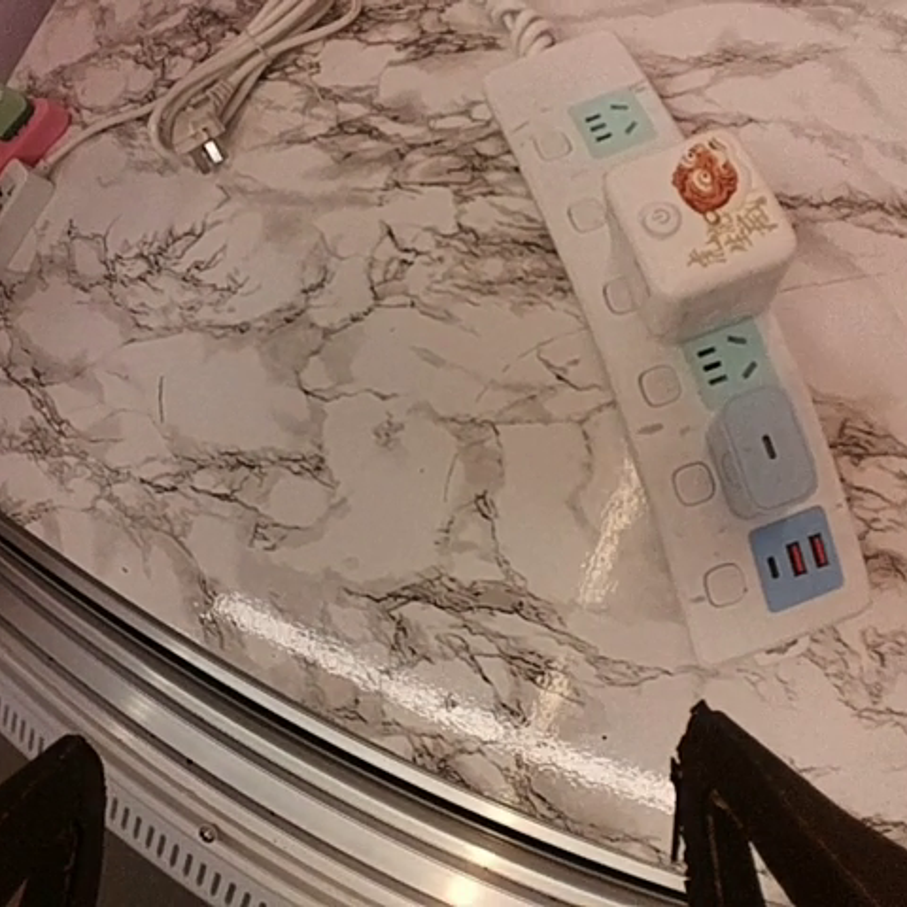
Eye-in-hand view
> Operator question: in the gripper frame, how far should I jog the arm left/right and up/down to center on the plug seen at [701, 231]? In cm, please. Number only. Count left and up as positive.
[-10.9, 6.9]
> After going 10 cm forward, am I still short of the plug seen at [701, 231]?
yep
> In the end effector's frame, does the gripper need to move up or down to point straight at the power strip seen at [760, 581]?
down
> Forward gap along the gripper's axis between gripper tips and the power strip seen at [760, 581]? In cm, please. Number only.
11.2
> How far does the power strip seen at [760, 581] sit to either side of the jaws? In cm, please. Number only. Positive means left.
-14.9
